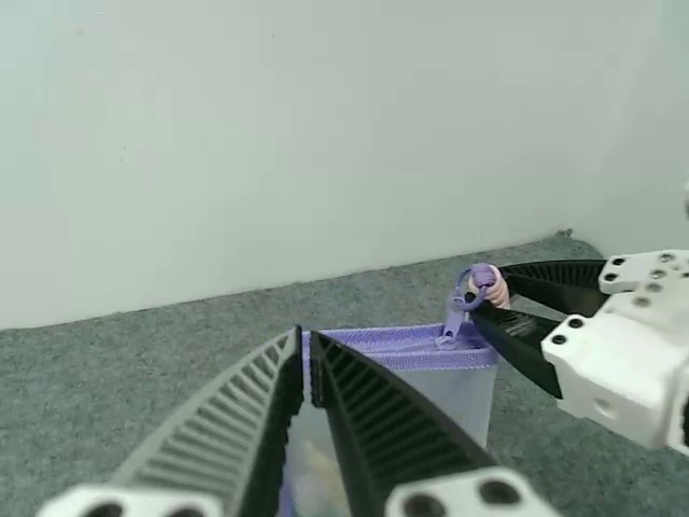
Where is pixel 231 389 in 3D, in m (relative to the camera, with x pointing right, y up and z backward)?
(-0.022, -0.026, -0.098)

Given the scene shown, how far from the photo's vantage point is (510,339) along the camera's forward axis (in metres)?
0.21

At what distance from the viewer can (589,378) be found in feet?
0.58

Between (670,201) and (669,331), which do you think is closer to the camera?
(669,331)

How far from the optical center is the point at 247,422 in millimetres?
88

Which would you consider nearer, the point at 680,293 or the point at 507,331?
the point at 680,293

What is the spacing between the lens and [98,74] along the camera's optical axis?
41.7 cm

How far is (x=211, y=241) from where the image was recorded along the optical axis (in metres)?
0.55

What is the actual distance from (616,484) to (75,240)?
1.836ft

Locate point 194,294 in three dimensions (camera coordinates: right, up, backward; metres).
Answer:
(-0.177, -0.042, -0.578)

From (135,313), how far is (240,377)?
0.50 metres

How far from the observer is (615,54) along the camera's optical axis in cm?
67.3

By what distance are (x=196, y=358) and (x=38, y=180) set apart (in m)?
0.22

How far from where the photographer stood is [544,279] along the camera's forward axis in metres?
0.24

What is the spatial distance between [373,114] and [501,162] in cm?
23.1

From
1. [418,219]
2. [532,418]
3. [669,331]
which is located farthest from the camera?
[418,219]

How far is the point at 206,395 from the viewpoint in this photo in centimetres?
9.6
